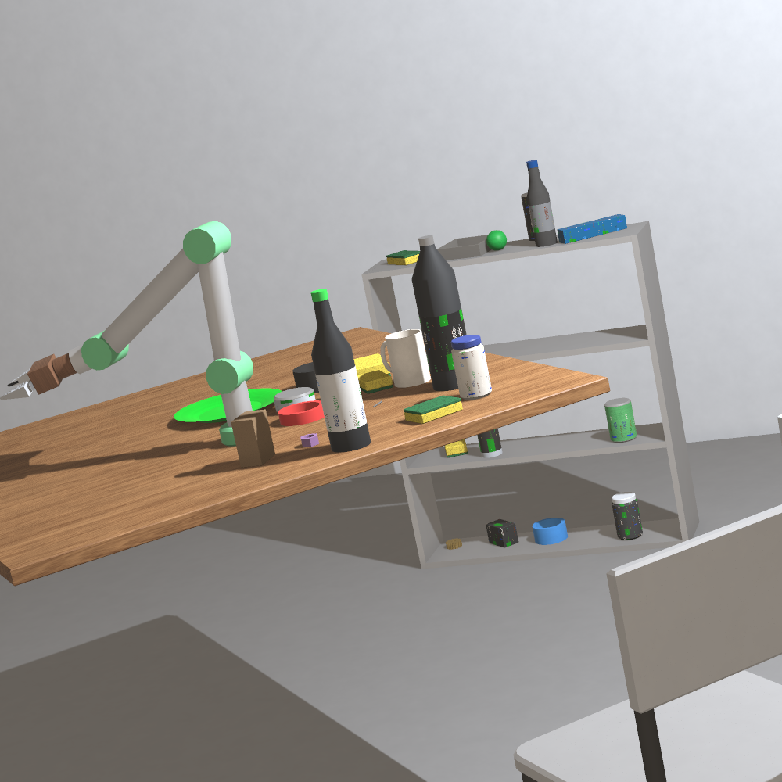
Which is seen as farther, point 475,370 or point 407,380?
point 407,380

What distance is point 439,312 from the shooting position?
12.270ft

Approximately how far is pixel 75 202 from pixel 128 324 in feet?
9.451

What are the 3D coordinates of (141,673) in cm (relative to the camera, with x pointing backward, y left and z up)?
(-501.5, 67.0, -76.0)

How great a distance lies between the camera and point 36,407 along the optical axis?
680.3 centimetres

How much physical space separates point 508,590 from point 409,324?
4.759 ft

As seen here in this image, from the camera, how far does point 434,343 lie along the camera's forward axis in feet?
12.340

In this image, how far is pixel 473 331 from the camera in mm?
6227

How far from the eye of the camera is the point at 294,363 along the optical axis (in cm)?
435.4

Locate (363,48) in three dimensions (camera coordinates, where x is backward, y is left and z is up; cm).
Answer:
(-607.1, 9.0, 111.6)

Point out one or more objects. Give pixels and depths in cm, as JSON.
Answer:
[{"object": "sponge", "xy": [432, 409], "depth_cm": 356.1}, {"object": "plate", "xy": [215, 407], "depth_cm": 403.9}]

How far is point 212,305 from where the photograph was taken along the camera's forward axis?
3628mm

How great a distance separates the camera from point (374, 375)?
3.934m

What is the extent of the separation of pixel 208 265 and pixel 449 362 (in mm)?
529

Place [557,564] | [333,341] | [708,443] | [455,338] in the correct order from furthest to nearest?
1. [708,443]
2. [557,564]
3. [455,338]
4. [333,341]

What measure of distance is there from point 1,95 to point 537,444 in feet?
8.019

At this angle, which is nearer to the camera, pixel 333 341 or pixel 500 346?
pixel 333 341

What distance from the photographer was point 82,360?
3.824m
